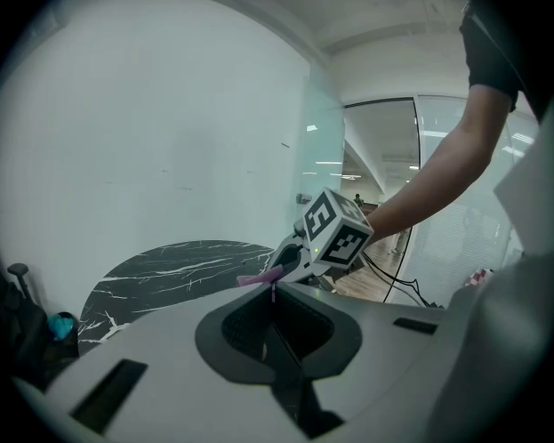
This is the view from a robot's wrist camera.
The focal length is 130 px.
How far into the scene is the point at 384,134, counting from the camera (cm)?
Approx. 227.4 centimeters
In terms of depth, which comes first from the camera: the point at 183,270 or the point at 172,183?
The point at 183,270
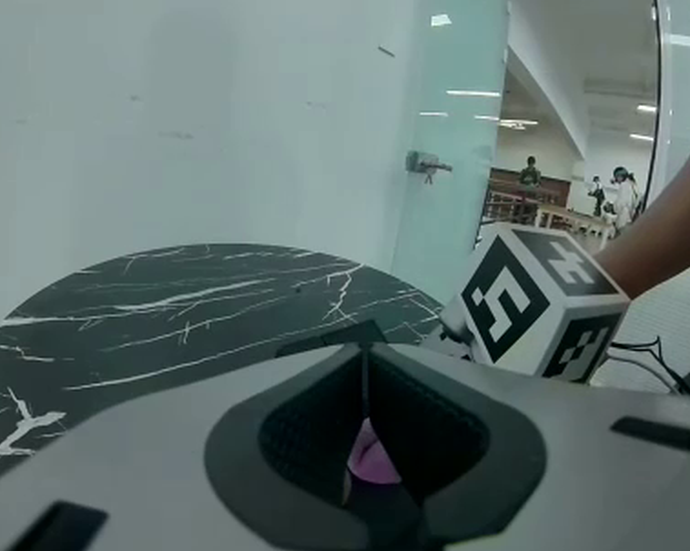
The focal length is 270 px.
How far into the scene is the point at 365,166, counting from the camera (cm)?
Approx. 95.1 centimeters
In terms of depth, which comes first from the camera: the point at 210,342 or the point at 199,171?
The point at 210,342
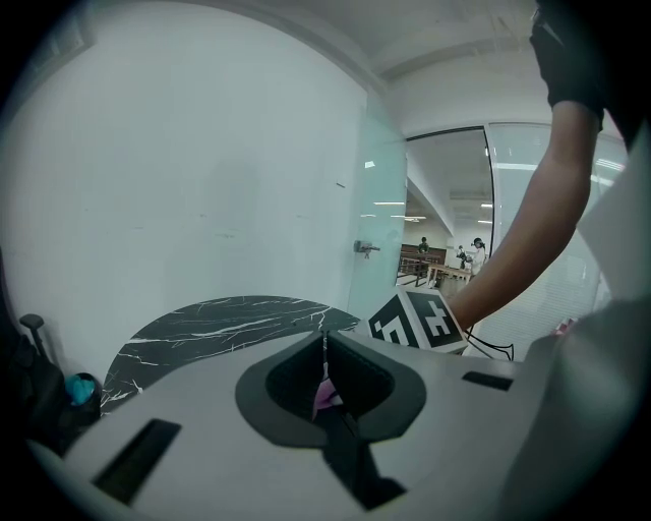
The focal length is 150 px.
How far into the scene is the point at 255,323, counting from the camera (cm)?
Approx. 48.4 centimeters
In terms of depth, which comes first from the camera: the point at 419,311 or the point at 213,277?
The point at 419,311
